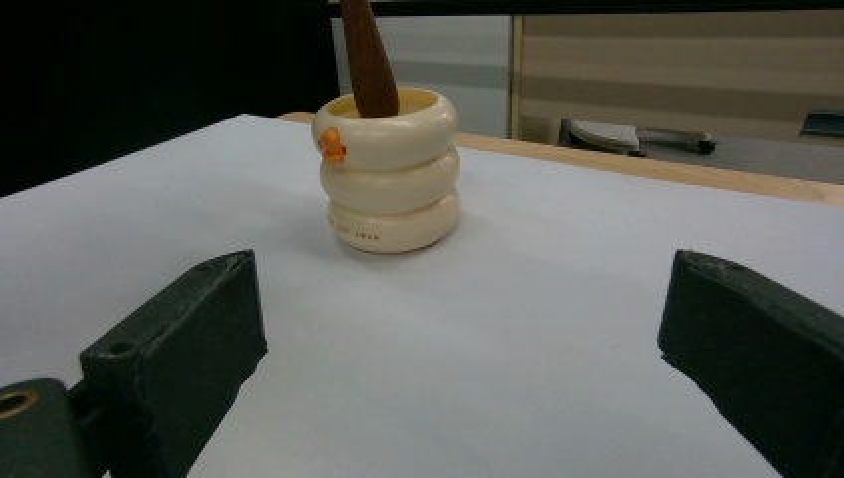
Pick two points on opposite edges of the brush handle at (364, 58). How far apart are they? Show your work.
True size ≈ 2.4 cm
Endpoints: (350, 61), (385, 55)
Size in the image = √((385 - 350)² + (61 - 55)²) = 36 px
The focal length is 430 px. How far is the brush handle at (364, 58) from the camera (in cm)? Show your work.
Distance from the camera = focal length · true size / size in the image = 430 · 2.4 / 36 = 28.7 cm
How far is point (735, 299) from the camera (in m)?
0.073
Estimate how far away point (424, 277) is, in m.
0.294
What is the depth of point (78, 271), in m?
0.325
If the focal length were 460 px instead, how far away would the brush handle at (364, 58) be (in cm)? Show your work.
Distance from the camera = focal length · true size / size in the image = 460 · 2.4 / 36 = 30.7 cm
